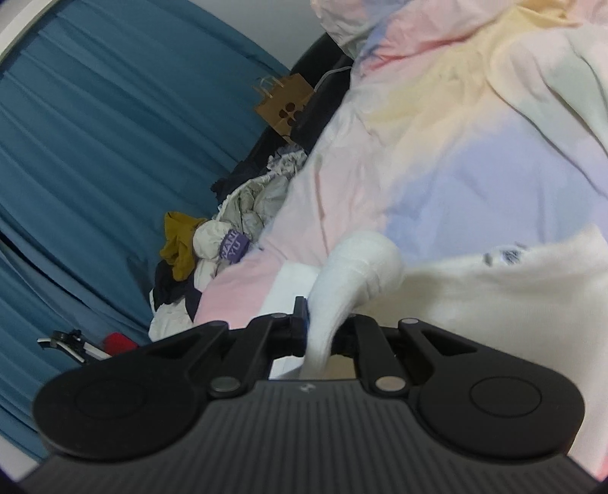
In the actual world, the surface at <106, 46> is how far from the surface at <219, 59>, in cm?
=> 76 cm
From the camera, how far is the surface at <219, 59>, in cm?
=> 142 cm
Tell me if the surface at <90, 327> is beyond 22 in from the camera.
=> Yes
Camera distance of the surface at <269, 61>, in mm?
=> 1557 mm
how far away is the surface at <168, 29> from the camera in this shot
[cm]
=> 123 cm
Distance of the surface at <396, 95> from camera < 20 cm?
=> No
